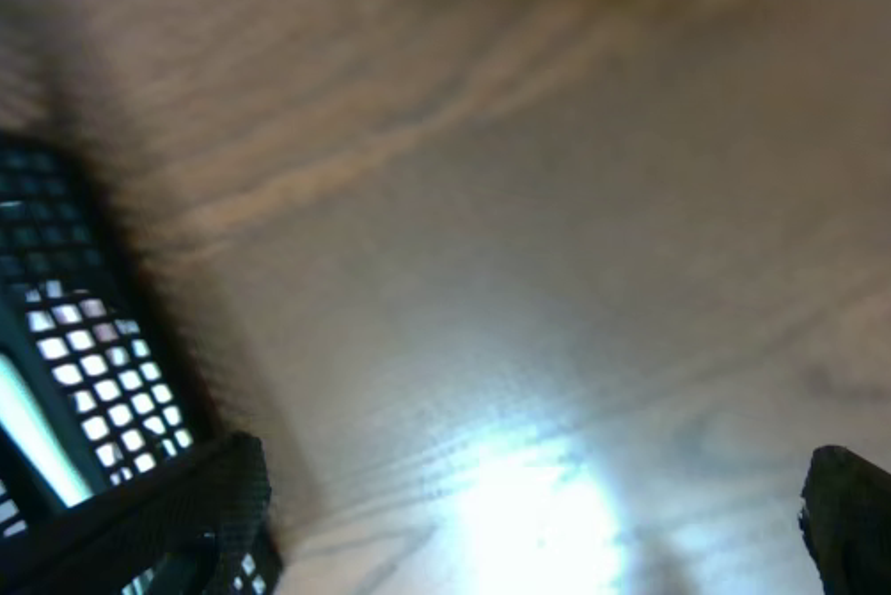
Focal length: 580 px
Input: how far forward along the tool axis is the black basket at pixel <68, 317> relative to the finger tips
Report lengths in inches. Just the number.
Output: 5.5
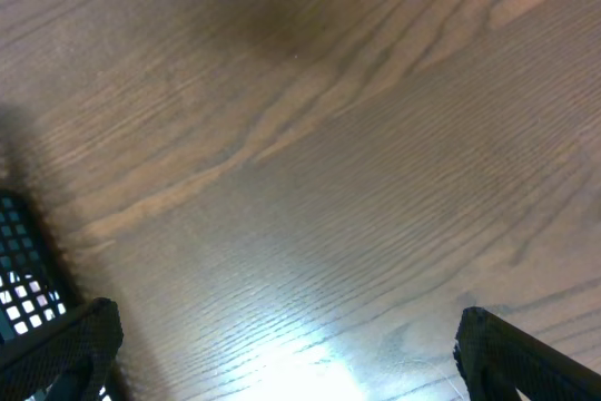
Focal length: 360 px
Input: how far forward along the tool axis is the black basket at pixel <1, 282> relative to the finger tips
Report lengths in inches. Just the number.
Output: 5.1
